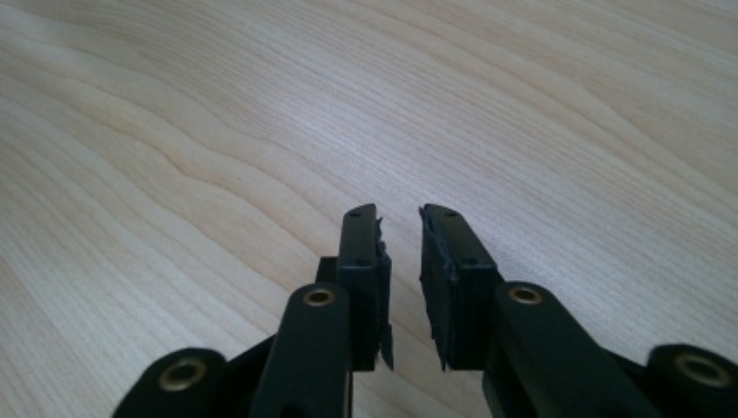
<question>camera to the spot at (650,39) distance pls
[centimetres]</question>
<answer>16.3</answer>
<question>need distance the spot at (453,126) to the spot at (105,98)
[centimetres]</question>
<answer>15.9</answer>
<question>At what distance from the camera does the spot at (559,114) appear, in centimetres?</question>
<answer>15.2</answer>
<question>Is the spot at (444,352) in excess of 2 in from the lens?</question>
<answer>Yes</answer>
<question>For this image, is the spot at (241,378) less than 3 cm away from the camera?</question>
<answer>No</answer>
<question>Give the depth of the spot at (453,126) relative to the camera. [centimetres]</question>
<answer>15.3</answer>
